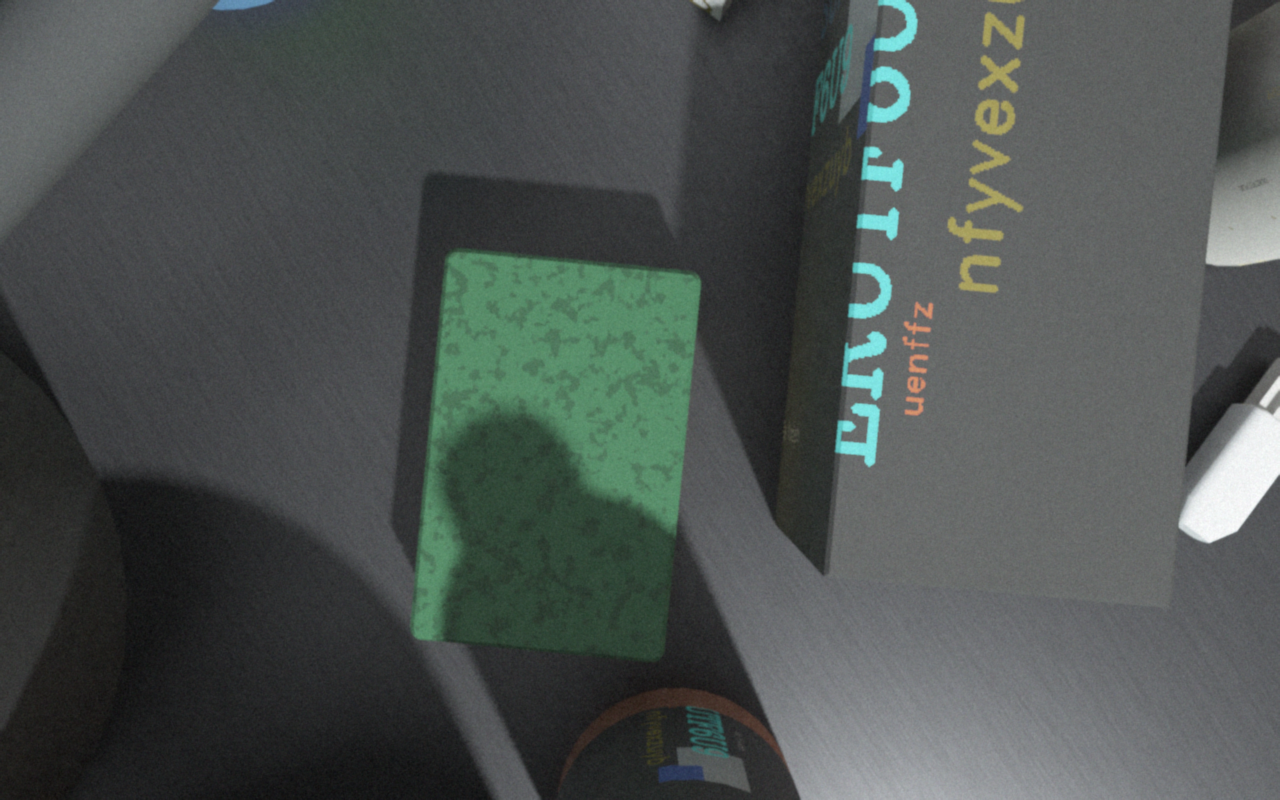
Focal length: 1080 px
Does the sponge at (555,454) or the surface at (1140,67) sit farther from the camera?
The sponge at (555,454).
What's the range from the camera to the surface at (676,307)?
Maybe 24.2 centimetres.
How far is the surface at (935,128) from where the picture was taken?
Its depth is about 19.5 centimetres.
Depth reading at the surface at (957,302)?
Its depth is about 19.6 centimetres.
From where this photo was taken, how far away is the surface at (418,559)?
That's 24.4 centimetres.
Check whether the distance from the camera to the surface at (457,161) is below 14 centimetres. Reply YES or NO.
NO.
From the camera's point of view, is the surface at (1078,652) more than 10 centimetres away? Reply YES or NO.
YES.
